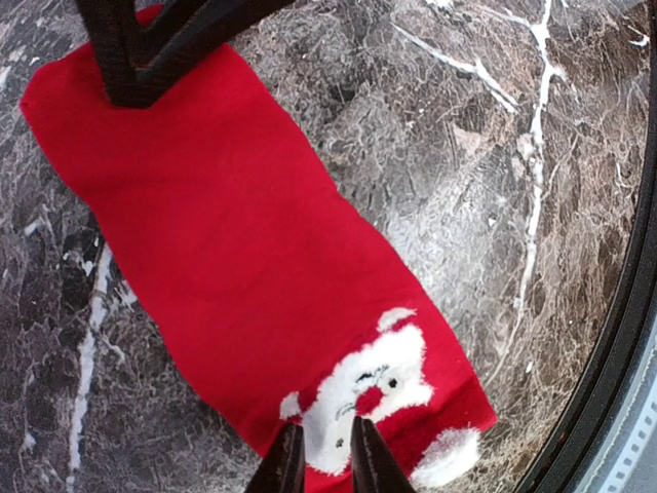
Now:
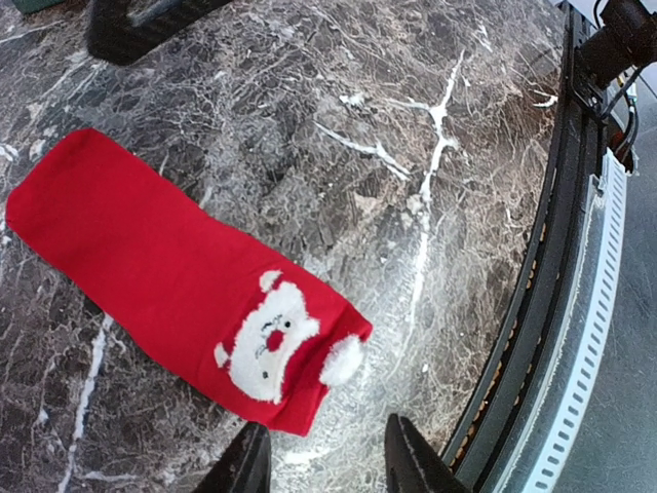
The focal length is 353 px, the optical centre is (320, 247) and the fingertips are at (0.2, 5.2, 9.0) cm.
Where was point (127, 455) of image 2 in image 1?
[140, 491]
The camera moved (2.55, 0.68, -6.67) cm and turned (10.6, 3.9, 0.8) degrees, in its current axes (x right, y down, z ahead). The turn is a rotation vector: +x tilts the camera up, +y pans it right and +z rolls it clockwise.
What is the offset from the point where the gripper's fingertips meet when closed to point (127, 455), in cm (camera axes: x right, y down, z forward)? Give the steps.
In image 1: (140, 491)
Lens distortion: too large to triangulate
Estimated depth ≈ 15.1 cm
Right of the camera ≈ -10.6 cm
Down from the camera ≈ 11.4 cm
From the fingertips = (right, down, depth) - fingertips = (-10.6, 11.4, 15.1) - (0.2, 5.2, 9.0) = (-10.8, 6.2, 6.1) cm
Between the fingers? no
